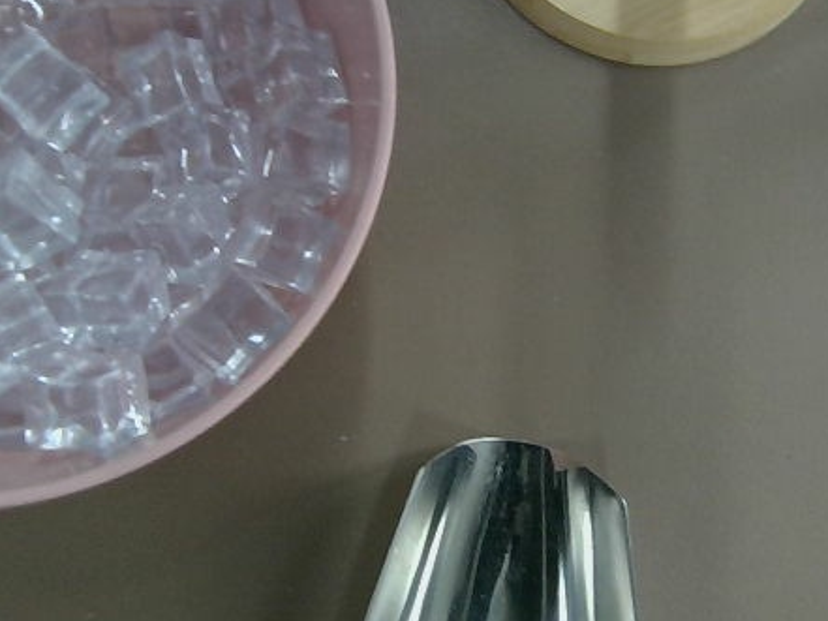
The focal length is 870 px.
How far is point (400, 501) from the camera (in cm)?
30.6
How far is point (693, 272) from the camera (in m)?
0.33
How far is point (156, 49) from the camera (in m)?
0.27
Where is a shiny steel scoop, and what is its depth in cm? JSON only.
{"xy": [481, 584], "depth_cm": 28.0}
